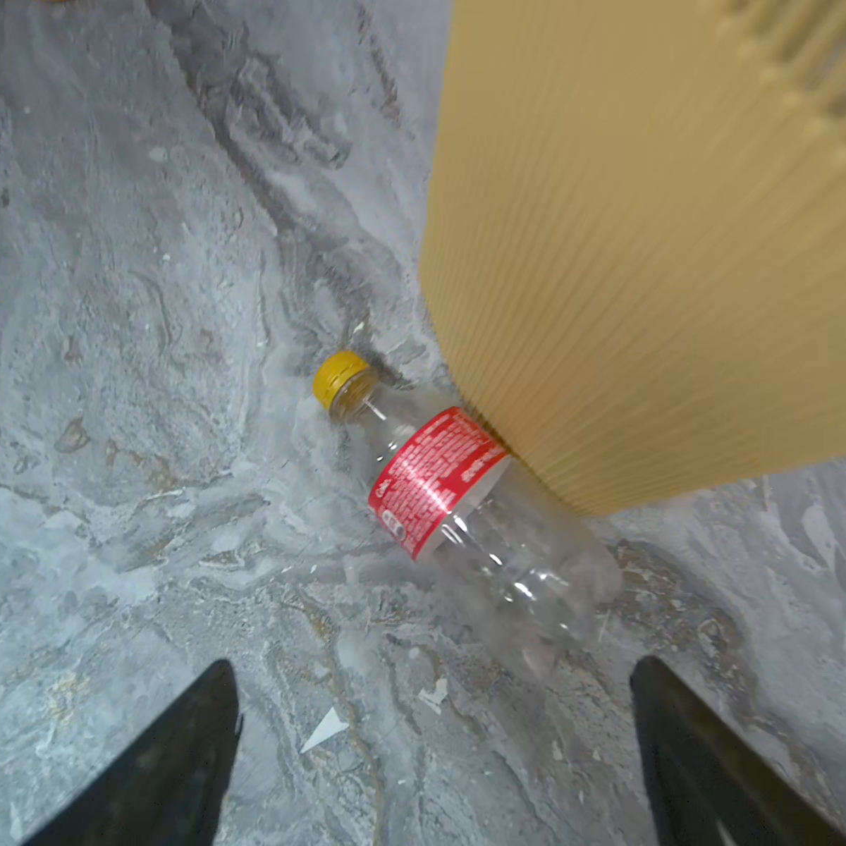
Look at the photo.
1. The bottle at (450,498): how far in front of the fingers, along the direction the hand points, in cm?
I'd say 8.9 centimetres.
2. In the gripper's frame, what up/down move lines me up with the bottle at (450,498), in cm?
It's 2.2 centimetres down.
